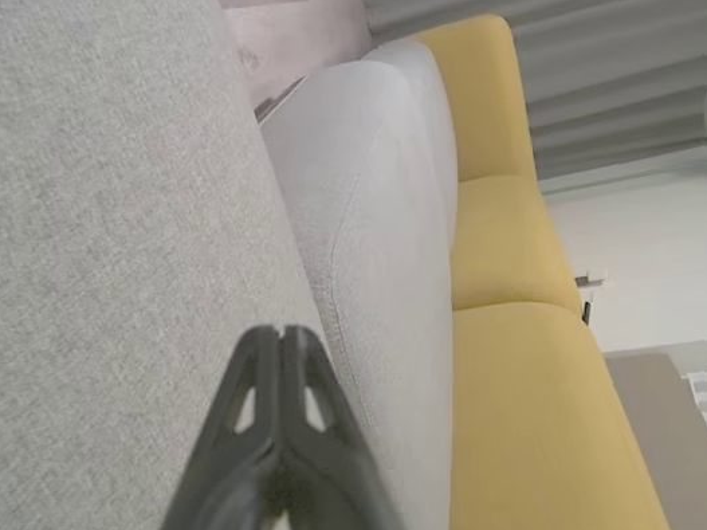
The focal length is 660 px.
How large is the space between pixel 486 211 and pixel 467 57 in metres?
0.776

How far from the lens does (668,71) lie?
3.529 meters

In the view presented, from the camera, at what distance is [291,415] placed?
80 mm

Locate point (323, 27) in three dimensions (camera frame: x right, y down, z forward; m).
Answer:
(-0.113, -0.863, 2.421)

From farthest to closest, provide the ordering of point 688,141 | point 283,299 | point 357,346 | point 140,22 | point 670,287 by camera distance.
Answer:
point 688,141 → point 670,287 → point 357,346 → point 283,299 → point 140,22

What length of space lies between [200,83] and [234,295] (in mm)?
96

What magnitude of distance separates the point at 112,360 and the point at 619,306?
2.294 meters

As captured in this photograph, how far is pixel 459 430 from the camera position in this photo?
50.81 inches

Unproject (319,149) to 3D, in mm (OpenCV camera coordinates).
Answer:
(-48, -157, 899)

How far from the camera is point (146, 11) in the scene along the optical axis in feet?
0.815

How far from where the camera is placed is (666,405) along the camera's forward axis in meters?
1.752

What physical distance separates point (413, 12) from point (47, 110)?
3606mm

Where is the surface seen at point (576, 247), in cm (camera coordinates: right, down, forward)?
(89.8, -6.9, 280.4)

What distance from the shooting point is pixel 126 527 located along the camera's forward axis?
6.71 inches

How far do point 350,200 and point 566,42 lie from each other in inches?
123.32

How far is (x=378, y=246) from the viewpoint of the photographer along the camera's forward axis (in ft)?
2.516

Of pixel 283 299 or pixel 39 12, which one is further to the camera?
pixel 283 299

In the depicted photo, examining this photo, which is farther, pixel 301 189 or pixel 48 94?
pixel 301 189

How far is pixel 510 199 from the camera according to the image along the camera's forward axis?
2534mm

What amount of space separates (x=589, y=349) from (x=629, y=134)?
2.478 metres

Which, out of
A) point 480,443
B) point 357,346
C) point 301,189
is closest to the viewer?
point 357,346

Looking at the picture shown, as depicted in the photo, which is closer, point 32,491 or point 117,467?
point 32,491

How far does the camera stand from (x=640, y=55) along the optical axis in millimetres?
3513
